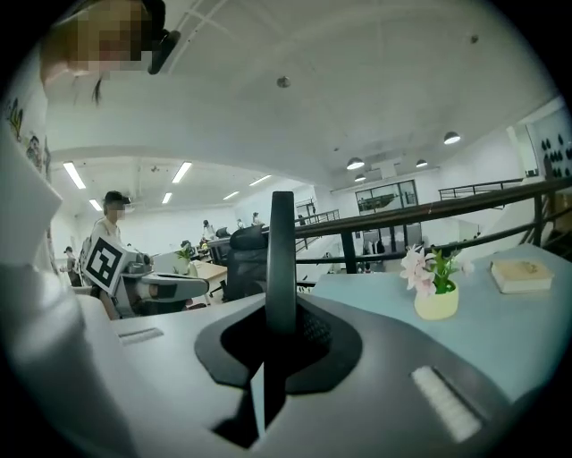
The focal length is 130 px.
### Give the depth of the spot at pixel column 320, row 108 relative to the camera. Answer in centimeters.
Around 234.6 cm.

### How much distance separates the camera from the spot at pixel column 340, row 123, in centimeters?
282.6 cm from the camera.

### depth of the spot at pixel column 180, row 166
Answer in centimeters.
That's 249.7 cm.

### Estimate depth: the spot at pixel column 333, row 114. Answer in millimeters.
That's 2507 mm.

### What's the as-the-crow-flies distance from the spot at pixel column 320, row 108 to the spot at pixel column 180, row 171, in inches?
roughly 138.5 in

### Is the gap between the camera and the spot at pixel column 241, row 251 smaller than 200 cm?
Yes.

